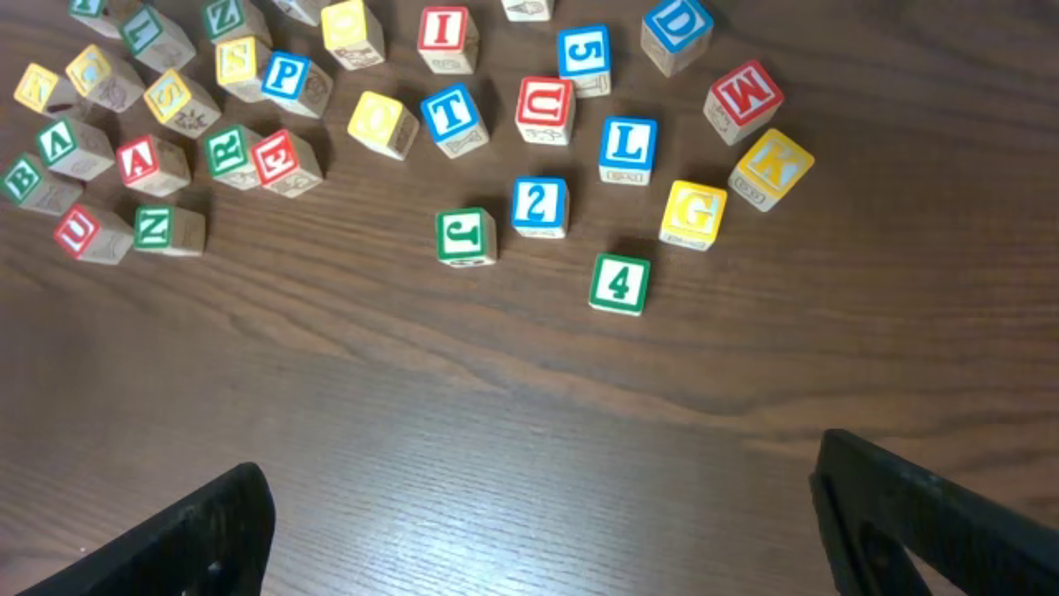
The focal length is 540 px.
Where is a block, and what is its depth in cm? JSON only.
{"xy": [773, 166], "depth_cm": 29.4}
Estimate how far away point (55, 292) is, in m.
0.41
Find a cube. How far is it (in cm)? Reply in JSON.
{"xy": [631, 133], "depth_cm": 31.0}
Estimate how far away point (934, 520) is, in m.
0.07
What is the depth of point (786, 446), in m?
0.31
